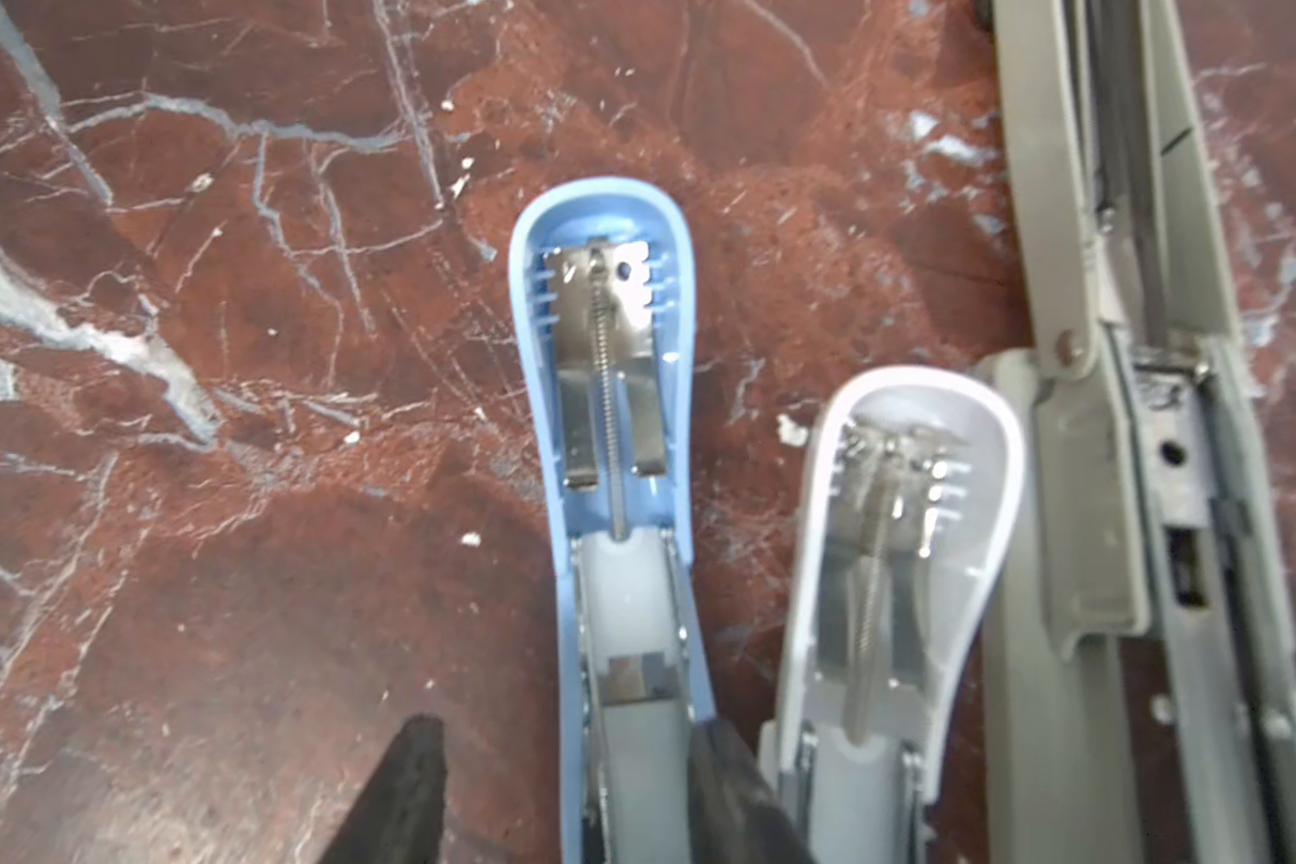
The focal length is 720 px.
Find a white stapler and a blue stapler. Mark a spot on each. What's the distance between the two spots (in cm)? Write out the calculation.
White stapler: pixel (901, 493), depth: about 10.8 cm
Blue stapler: pixel (599, 380), depth: about 11.8 cm
Gap in the image plane: about 4.7 cm
Depth gap = 11.8 - 10.8 = 1.0 cm
Straight-line distance = sqrt(gap in the image plane^2 + depth gap^2) = sqrt(4.7^2 + 1.0^2) = 4.8 cm
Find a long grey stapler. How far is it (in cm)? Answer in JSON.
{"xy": [1113, 137], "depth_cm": 13.0}
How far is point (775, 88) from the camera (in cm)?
16.5
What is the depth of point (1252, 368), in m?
0.14
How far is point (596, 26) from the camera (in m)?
0.17
